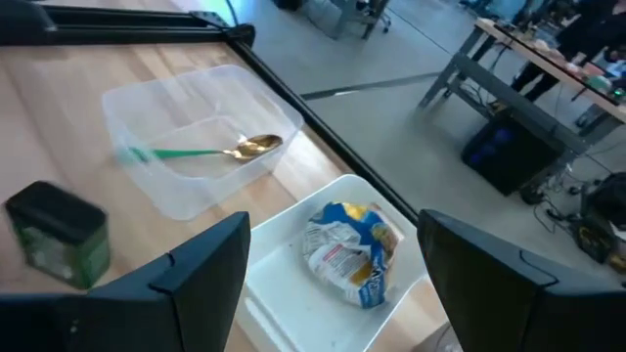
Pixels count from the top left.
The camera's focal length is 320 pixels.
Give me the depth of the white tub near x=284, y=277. 0.344 meters.
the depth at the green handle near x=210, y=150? 0.427 meters.
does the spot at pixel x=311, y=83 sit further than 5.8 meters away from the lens No.
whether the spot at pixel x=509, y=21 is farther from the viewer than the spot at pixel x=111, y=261 Yes.
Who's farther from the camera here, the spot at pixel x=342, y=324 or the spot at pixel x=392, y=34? The spot at pixel x=392, y=34.
